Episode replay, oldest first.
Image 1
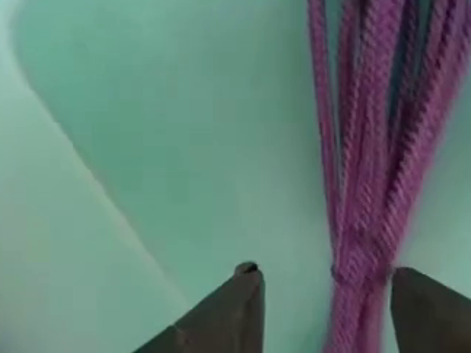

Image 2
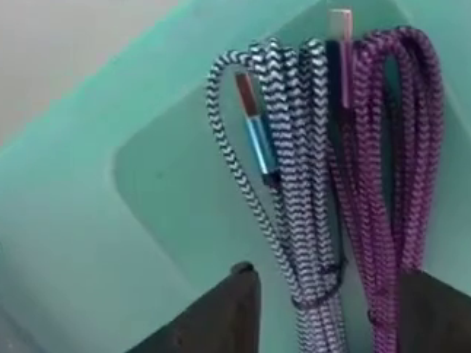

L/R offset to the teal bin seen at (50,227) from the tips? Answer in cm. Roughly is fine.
Left: 10 centimeters
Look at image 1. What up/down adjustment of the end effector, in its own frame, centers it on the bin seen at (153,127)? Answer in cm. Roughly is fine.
Up: 3 centimeters
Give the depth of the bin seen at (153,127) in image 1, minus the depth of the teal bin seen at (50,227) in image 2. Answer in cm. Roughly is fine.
-5 centimeters
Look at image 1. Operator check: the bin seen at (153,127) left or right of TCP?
Left
